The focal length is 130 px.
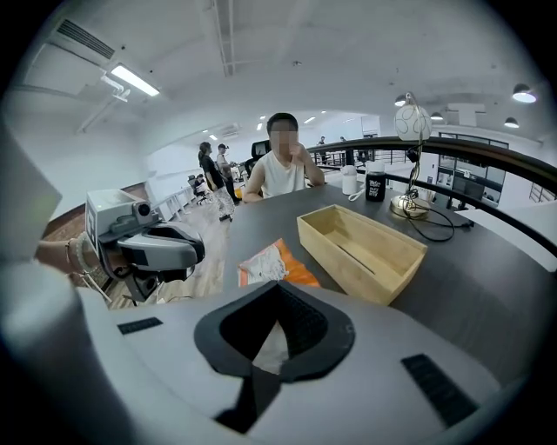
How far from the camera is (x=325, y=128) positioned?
4.098m

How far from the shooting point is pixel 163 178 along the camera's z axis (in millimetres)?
3290

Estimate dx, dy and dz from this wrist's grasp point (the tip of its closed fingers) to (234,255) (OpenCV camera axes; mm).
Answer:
(-116, 46, 239)

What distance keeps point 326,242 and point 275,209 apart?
0.410 metres

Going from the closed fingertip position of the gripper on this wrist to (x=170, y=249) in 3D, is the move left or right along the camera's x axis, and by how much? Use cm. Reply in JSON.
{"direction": "left", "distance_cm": 9.7}

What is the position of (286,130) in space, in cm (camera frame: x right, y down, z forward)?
(4.5, -54.7, 72.3)

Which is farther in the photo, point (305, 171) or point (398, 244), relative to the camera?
point (305, 171)

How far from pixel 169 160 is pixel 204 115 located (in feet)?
7.045

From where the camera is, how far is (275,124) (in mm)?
709

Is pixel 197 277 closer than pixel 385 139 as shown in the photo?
No

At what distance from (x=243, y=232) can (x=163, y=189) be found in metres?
4.659

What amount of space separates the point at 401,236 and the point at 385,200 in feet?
1.286

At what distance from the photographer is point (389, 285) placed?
17.3cm

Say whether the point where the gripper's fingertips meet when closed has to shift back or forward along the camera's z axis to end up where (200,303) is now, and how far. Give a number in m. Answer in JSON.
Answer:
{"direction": "back", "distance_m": 0.045}

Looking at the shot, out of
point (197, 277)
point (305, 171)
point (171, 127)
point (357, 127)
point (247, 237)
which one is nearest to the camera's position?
point (247, 237)

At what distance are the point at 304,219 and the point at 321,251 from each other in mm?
93

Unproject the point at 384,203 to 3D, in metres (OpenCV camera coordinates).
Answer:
(0.413, -0.061, 0.438)

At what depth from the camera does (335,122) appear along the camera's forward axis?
397.5 cm

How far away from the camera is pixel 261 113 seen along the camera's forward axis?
8.737 ft

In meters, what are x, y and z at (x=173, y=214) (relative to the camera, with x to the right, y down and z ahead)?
(-3.398, -0.163, 3.573)

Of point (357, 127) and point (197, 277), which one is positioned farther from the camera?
point (357, 127)

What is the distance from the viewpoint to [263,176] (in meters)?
0.907

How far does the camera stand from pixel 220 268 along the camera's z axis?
1484 mm

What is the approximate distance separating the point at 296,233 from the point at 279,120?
0.721 m

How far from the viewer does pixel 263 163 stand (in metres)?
0.880

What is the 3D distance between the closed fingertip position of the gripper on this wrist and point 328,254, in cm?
14.0

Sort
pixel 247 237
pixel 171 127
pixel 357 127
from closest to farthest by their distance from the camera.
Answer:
pixel 247 237 < pixel 171 127 < pixel 357 127
